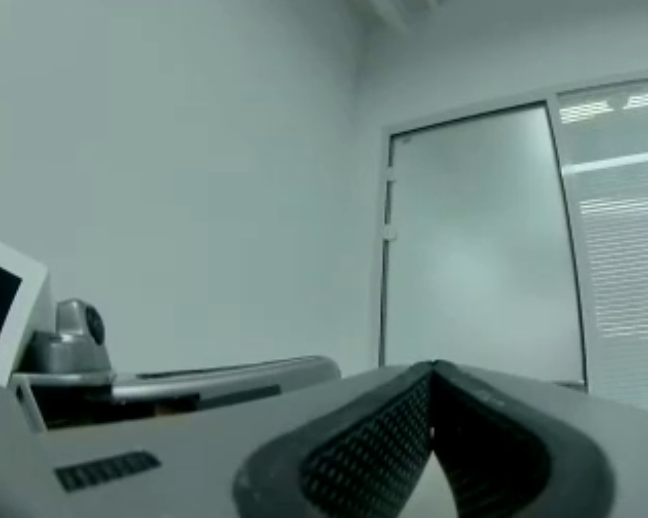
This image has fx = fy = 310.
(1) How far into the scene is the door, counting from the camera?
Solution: 1.25 m.
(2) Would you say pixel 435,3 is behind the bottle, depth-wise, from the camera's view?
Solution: Not visible.
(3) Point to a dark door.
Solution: Dark door not found.
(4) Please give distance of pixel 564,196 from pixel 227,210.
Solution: 1.40 m.
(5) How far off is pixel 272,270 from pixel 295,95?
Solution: 0.90 m.
